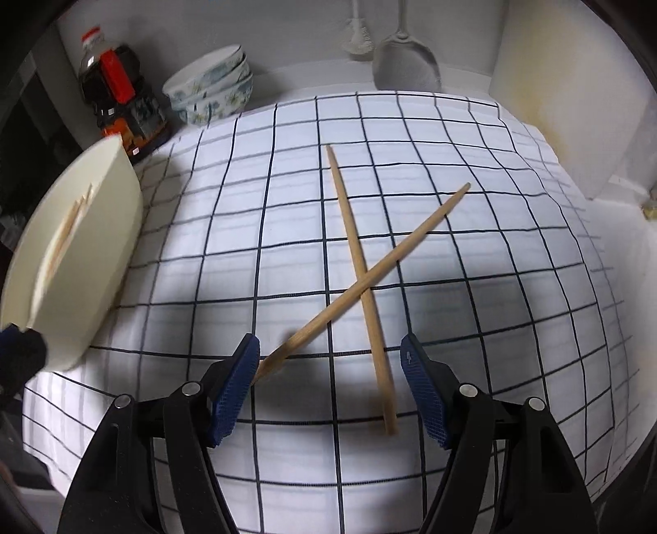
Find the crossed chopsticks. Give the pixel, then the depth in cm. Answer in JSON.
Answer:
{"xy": [361, 271], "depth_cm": 16.0}

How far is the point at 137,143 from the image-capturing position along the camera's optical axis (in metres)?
0.246

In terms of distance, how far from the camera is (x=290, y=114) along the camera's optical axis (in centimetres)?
23.5

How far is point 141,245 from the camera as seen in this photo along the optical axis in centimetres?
19.2

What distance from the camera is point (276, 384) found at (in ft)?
0.442

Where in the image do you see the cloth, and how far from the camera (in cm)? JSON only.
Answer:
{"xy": [493, 288], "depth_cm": 14.9}

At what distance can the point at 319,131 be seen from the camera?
0.231 meters

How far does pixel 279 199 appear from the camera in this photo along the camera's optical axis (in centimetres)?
19.7

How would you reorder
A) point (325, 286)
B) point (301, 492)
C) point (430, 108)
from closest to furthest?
point (301, 492) → point (325, 286) → point (430, 108)

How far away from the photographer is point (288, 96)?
0.989 ft

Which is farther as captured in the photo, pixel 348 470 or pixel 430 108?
pixel 430 108

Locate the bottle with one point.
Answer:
[119,95]

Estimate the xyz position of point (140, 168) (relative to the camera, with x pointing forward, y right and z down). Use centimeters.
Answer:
(25.2, -26.3, -15.6)

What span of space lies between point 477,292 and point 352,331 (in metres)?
0.089

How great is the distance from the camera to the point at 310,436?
0.394 feet

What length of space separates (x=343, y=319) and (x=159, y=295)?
0.144 m

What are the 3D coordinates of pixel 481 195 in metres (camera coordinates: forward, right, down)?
(0.182, 0.132, -0.074)

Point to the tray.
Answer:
[107,230]

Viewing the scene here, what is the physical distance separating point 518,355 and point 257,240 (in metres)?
0.201

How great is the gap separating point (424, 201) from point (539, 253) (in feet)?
0.363

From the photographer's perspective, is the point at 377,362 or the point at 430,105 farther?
the point at 430,105
